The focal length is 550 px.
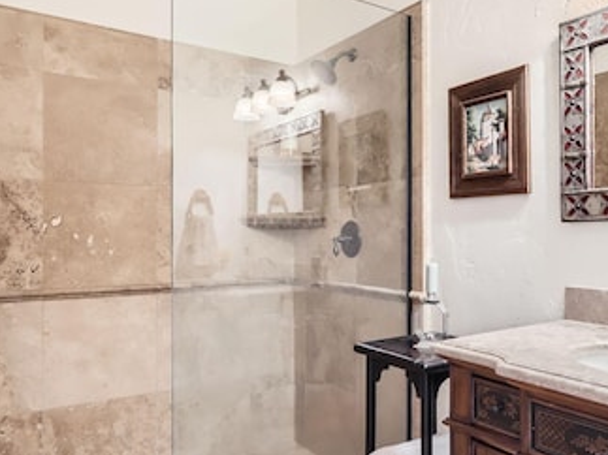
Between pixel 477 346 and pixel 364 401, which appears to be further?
pixel 364 401

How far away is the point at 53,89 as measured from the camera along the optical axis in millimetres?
2589

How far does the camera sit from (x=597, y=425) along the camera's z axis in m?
0.97

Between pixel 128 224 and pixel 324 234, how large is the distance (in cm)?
99

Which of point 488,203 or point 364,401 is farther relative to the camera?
point 364,401

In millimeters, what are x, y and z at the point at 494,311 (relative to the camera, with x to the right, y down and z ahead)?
(694, 303, 1900)

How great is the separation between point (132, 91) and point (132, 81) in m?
0.04

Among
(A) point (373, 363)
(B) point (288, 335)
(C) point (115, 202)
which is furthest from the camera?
(C) point (115, 202)

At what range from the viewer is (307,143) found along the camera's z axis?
7.25 ft

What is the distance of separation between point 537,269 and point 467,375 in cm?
60

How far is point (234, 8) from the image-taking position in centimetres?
202

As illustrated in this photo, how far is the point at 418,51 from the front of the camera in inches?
89.7

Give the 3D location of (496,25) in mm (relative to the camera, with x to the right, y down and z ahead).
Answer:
(694, -724, 1896)

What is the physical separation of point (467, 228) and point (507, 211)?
0.22m

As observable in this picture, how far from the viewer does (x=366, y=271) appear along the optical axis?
2.32 meters

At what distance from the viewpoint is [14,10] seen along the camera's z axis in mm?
2531

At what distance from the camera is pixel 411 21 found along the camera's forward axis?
2319mm

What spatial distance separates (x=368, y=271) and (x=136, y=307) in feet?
3.73

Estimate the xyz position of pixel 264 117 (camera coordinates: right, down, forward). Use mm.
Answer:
(-131, -408, 2094)

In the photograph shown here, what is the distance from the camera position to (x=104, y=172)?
2.66 metres

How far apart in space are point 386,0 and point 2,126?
1724 mm

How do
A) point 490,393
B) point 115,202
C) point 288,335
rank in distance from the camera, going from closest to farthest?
1. point 490,393
2. point 288,335
3. point 115,202
